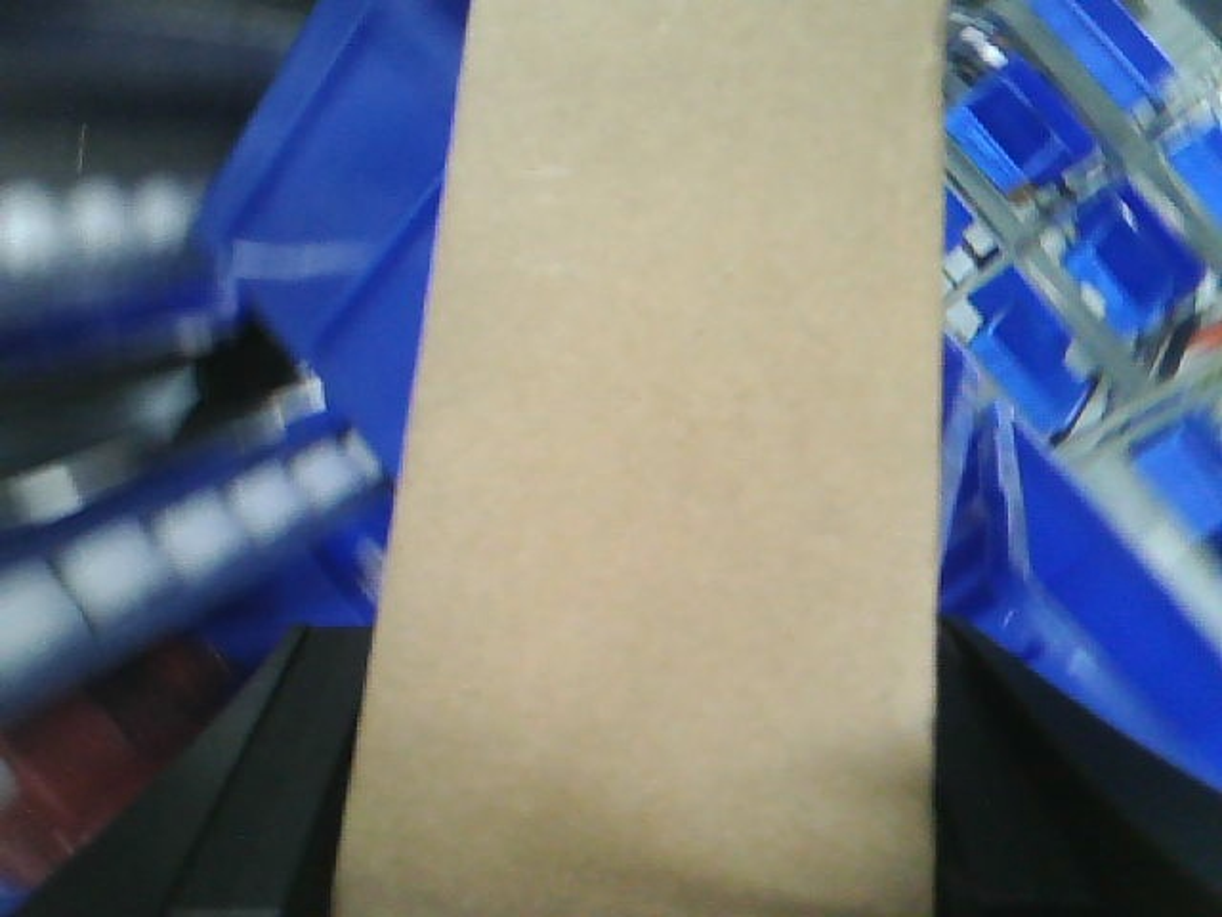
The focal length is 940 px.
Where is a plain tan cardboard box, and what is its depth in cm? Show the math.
Location: (652, 702)
Edges: (409, 455), (934, 462)
Size in the image = √((934 − 409)² + (462 − 455)²) = 525 px
Real size ≈ 5.3 cm
Depth = focal length × real size ÷ size in the image = 940 × 5.3 ÷ 525 = 9.5 cm
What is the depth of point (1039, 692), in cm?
9.3
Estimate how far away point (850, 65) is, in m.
0.104
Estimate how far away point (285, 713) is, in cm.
9.3
